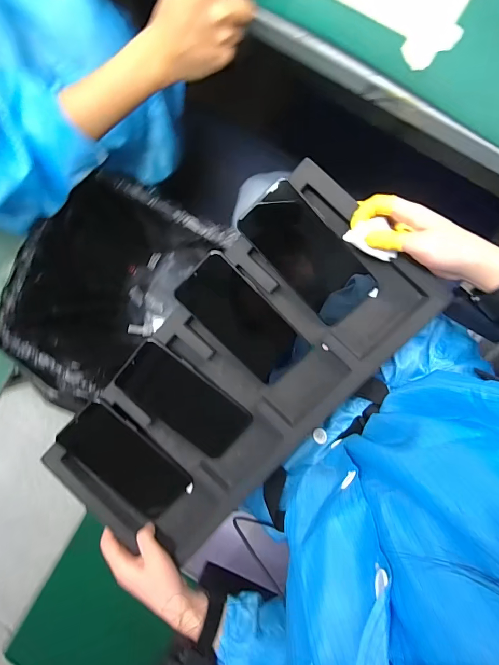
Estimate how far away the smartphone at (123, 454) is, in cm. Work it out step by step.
Opposite edges: (73, 420), (174, 502)
Real size across the line of sight ≈ 16.6 cm
Size in pixels = √((174 − 73)² + (502 − 420)²) = 130 px
Focal length ≈ 370 px
Distance from the camera = focal length × real size / size in pixels = 370 × 16.6 / 130 = 47.2 cm
